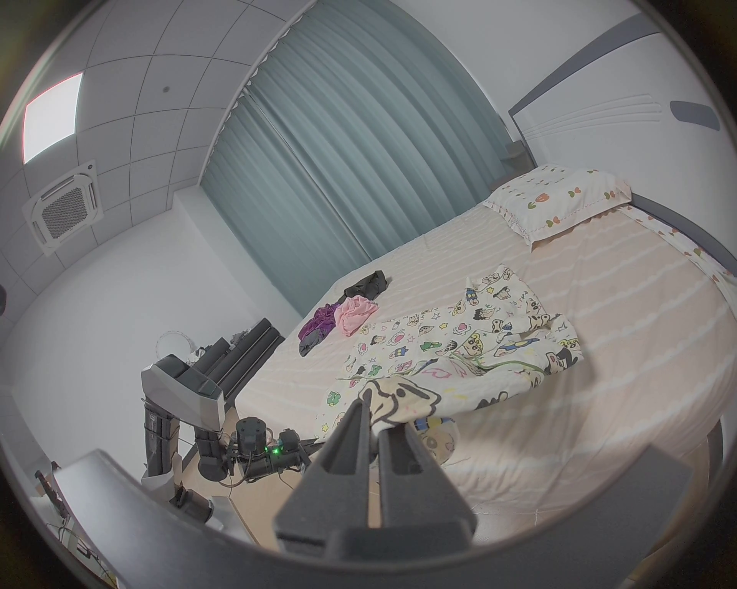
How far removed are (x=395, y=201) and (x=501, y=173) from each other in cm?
93.6

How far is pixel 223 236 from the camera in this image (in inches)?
96.39

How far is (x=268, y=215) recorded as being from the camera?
2.193 metres

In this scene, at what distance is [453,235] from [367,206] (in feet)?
3.389

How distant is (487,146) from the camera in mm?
1192

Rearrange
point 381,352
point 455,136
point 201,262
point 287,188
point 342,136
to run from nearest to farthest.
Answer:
point 381,352, point 455,136, point 342,136, point 287,188, point 201,262

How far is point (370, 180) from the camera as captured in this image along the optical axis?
1626 mm

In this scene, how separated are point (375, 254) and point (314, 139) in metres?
1.292

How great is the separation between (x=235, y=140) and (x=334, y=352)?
8.997 ft

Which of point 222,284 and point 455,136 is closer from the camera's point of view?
point 455,136

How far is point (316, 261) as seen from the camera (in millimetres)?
2328

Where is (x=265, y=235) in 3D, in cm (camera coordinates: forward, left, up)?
(237.5, 134.0, 78.0)

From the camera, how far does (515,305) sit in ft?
1.212

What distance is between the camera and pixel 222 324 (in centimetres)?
233.2

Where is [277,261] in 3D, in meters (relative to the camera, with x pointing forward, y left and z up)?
(2.558, 1.235, 0.457)

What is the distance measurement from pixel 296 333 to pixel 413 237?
1.312 metres

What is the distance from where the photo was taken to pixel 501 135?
1.095 meters

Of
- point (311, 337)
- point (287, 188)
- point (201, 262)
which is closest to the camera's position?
point (311, 337)

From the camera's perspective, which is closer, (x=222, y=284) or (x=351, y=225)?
(x=351, y=225)

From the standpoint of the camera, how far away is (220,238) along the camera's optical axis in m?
2.414

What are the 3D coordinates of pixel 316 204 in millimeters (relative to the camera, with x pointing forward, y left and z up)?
(1924, 539, 937)

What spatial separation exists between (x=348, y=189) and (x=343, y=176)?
135 millimetres

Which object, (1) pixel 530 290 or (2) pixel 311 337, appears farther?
(2) pixel 311 337
